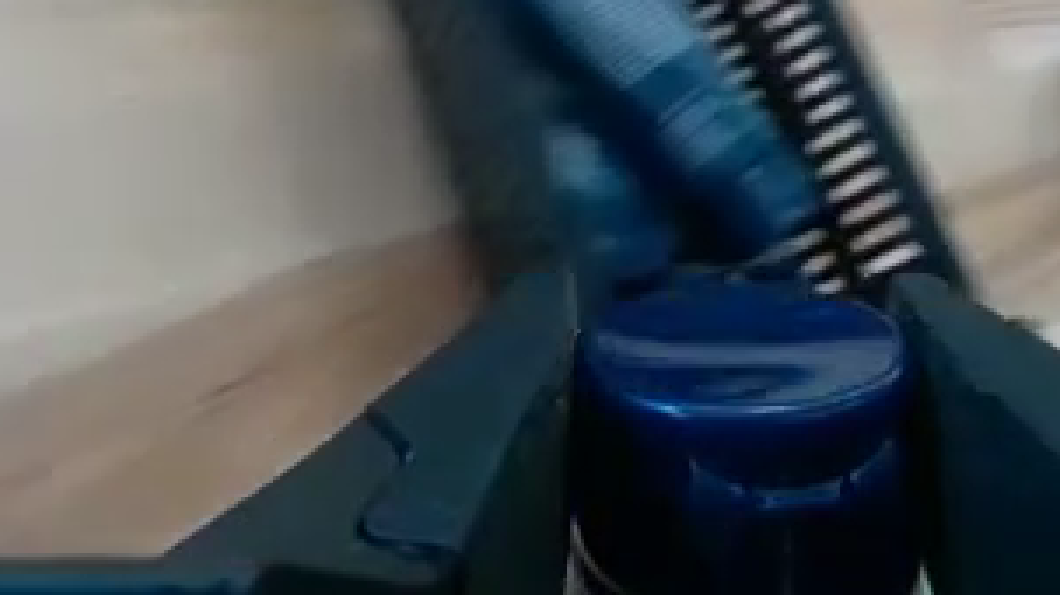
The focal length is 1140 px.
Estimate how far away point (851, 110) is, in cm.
30.1
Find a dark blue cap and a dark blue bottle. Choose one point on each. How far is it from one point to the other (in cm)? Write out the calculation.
Dark blue cap: at (739, 379), depth ≈ 8.7 cm
Dark blue bottle: at (746, 561), depth ≈ 8.2 cm
Difference across the image ≈ 1.2 cm
Depth difference = 8.7 - 8.2 = 0.5 cm
Distance = sqrt(difference across the image^2 + depth difference^2) = sqrt(1.2^2 + 0.5^2) = 1.3 cm
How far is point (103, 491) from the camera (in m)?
0.21
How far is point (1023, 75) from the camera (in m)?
0.47
